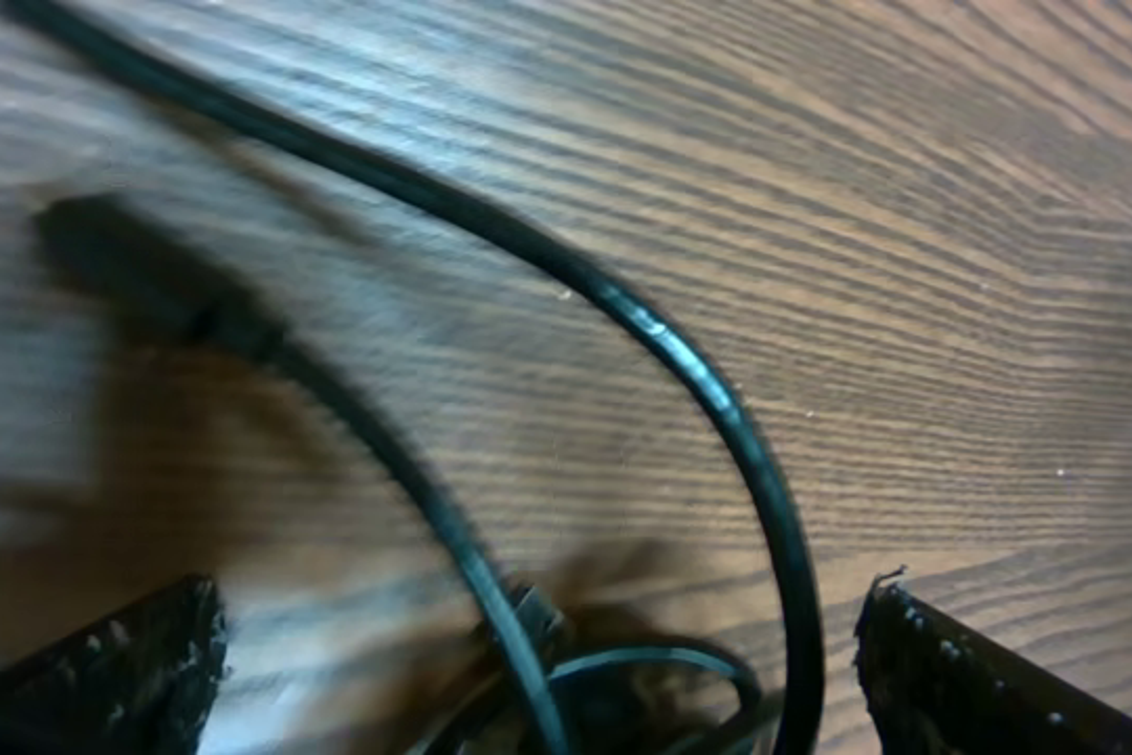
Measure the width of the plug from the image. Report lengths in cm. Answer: About 1.1 centimeters
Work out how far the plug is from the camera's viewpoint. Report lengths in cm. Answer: About 9.0 centimeters
